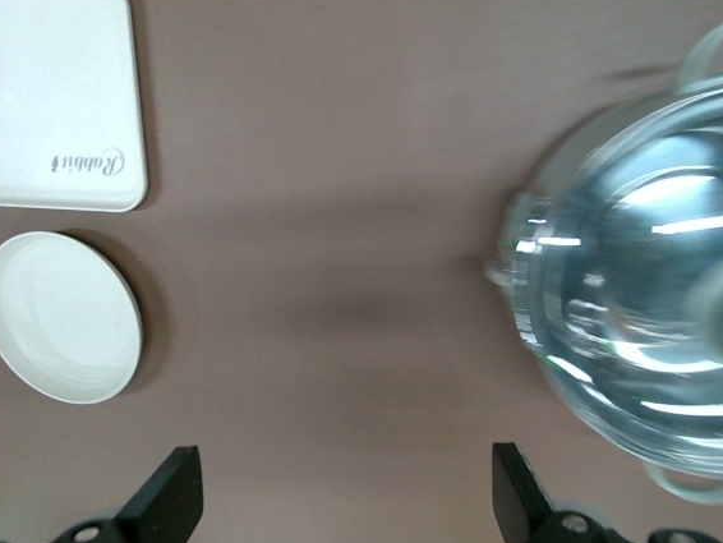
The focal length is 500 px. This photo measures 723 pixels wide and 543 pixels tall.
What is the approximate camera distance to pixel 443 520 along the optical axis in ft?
1.718

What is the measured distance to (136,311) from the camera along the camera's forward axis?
0.540 metres

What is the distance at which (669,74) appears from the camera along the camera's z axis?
36.8 cm

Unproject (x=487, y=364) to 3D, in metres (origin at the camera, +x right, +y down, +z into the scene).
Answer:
(0.120, 0.089, 0.466)

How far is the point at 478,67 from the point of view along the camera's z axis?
0.401 meters

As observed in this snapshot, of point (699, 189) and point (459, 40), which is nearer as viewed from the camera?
point (699, 189)

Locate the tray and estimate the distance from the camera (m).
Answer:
(51, 86), 0.496 m

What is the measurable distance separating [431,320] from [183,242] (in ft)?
0.865

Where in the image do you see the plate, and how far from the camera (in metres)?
[61,318], 0.579 metres

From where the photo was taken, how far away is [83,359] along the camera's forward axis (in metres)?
0.587

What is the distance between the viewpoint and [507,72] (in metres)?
0.397

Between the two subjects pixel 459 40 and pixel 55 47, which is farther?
pixel 55 47

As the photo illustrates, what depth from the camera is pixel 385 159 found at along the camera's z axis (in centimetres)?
44.0

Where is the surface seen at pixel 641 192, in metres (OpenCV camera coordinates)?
(0.208, -0.059, 0.357)

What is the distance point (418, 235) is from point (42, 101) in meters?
0.399

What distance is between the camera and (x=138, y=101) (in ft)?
1.581

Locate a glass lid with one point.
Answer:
[658, 323]

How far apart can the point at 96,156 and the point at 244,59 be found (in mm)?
188

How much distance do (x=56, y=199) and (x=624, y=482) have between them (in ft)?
2.108

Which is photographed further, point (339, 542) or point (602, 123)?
point (339, 542)
